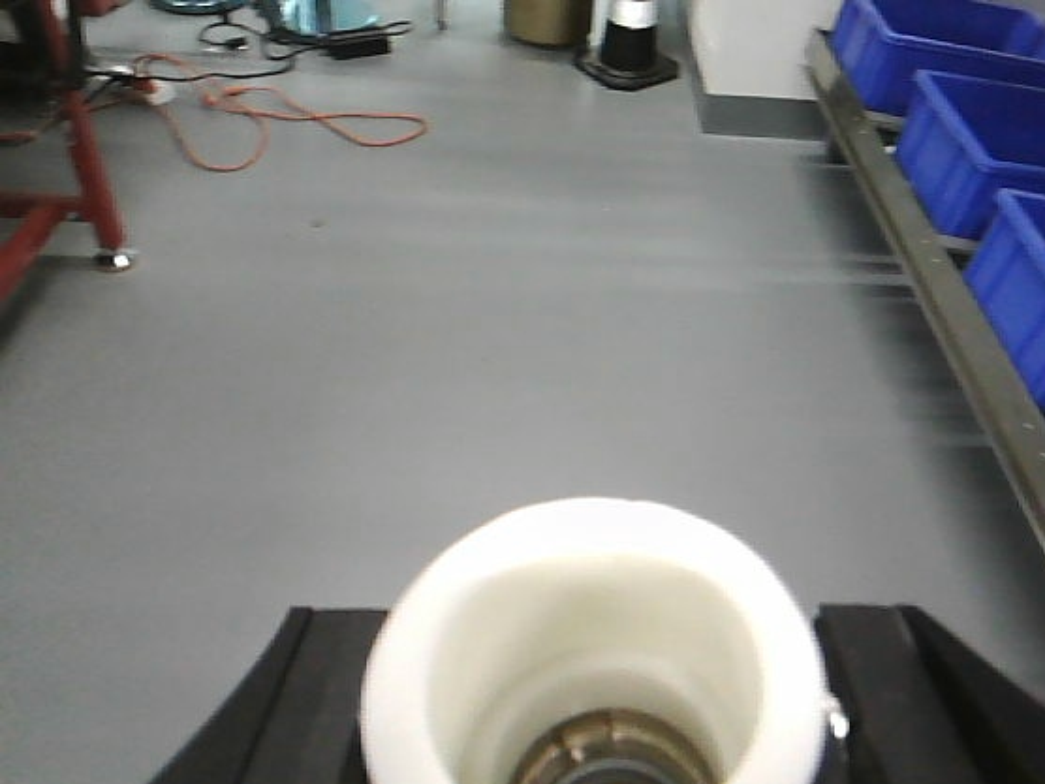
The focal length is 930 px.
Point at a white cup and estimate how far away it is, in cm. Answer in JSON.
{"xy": [596, 698], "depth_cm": 12.0}
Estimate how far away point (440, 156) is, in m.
2.35
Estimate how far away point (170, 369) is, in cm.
174.3
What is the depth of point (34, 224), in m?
1.79
